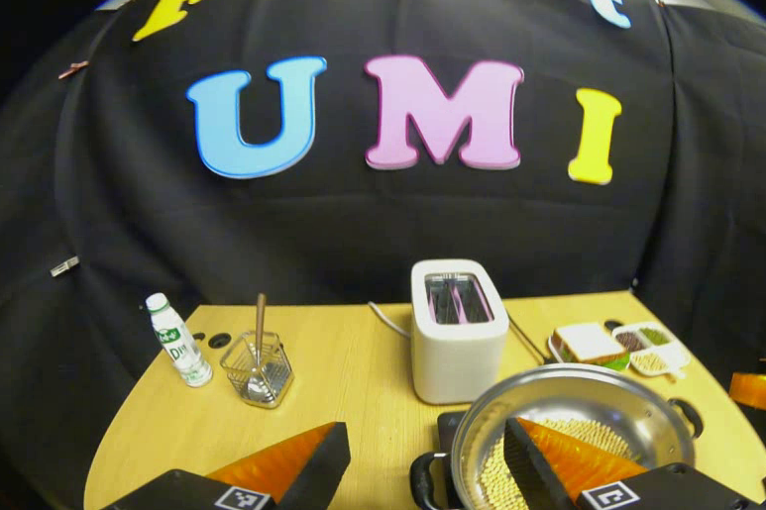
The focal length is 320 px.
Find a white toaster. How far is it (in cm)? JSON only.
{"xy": [460, 314], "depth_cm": 44.9}
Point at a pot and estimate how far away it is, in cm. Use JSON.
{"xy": [584, 398], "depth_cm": 34.3}
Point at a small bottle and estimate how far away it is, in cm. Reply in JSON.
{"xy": [178, 342], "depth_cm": 40.4}
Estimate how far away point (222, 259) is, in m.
0.71
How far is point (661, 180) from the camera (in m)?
0.77
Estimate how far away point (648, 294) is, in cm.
95.6
